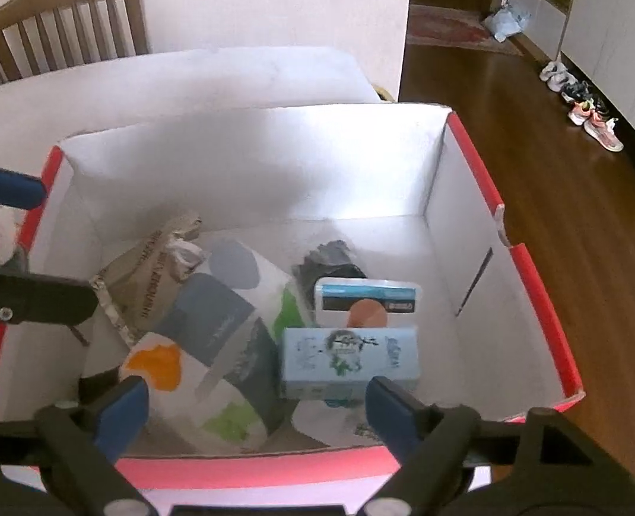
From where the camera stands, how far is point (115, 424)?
9.6 cm

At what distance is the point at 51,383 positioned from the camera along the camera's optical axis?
230 mm

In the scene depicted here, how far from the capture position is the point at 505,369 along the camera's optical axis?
25.4cm

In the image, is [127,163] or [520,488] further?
[127,163]

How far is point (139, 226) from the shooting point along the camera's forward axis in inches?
13.91

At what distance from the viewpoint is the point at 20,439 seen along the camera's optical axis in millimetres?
69

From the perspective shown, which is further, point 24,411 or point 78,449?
point 24,411

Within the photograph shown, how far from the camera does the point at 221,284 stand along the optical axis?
0.251 m

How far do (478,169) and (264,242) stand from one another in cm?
17.8

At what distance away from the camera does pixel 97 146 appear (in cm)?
28.4

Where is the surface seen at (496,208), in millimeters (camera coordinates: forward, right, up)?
(273, 118, 34)

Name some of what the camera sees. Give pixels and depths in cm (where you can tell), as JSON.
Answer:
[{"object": "white-lidded tub", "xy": [367, 297], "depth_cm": 28.9}, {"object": "brown foil packet", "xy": [145, 285]}, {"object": "red-rimmed cardboard box", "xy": [536, 291], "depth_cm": 23.0}, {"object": "pale blue carton", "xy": [349, 359], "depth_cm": 23.8}]

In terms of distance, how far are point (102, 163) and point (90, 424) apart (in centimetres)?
26.1

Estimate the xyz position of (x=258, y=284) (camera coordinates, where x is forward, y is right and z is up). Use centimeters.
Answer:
(26.2, -3.5, -1.6)

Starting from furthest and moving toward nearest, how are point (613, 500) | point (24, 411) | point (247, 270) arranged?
point (247, 270) > point (24, 411) > point (613, 500)

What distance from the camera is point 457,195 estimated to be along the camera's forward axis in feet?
1.077

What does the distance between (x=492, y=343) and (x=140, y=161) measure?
0.281m

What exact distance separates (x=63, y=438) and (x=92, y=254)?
0.952ft
